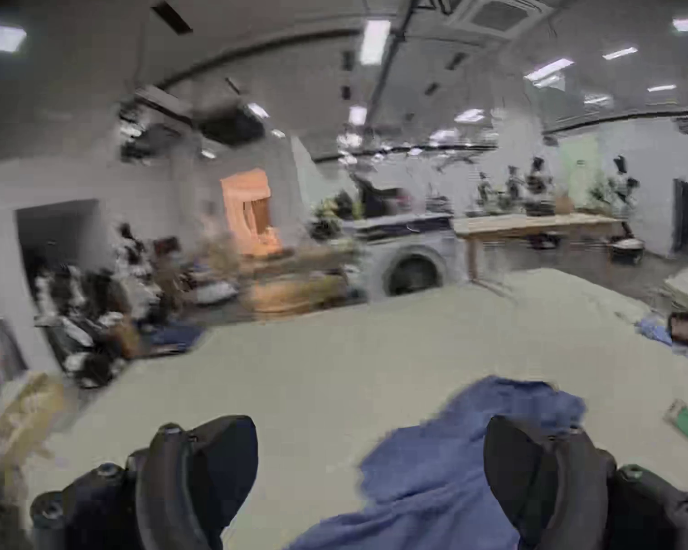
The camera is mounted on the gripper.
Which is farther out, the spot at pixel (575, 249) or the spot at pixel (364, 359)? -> the spot at pixel (575, 249)
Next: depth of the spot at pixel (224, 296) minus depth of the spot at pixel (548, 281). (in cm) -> 275.1 cm
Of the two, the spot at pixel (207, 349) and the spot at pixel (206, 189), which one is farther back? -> the spot at pixel (206, 189)
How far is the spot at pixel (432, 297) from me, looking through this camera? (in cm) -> 98.9 cm
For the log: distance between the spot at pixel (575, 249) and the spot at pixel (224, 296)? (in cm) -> 581.9 cm
